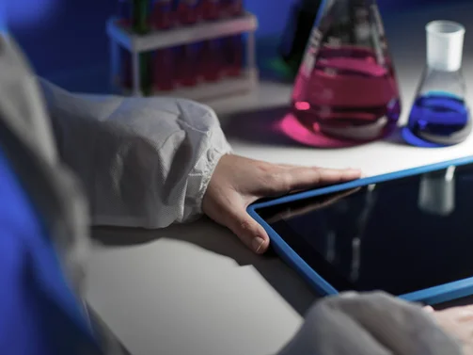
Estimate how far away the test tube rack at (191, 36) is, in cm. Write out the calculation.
Endpoints: (110, 61), (255, 56)
True size ≈ 18.4 cm
Size in pixels = sqrt((255 - 110)^2 + (61 - 56)^2) = 145 px
Focal length ≈ 860 px
Depth = focal length * true size / size in pixels = 860 * 18.4 / 145 = 109.1 cm
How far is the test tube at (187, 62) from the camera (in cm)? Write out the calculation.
Endpoints: (186, 44), (186, 86)
True size ≈ 5.4 cm
Size in pixels = 86 - 44 = 42 px
Depth = focal length * true size / size in pixels = 860 * 5.4 / 42 = 110.6 cm
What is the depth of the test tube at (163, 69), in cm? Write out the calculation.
Endpoints: (163, 48), (163, 91)
True size ≈ 5.4 cm
Size in pixels = 91 - 48 = 43 px
Depth = focal length * true size / size in pixels = 860 * 5.4 / 43 = 108.0 cm
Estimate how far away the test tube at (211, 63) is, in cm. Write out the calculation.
Endpoints: (207, 40), (211, 81)
True size ≈ 5.3 cm
Size in pixels = sqrt((211 - 207)^2 + (81 - 40)^2) = 41 px
Depth = focal length * true size / size in pixels = 860 * 5.3 / 41 = 111.2 cm
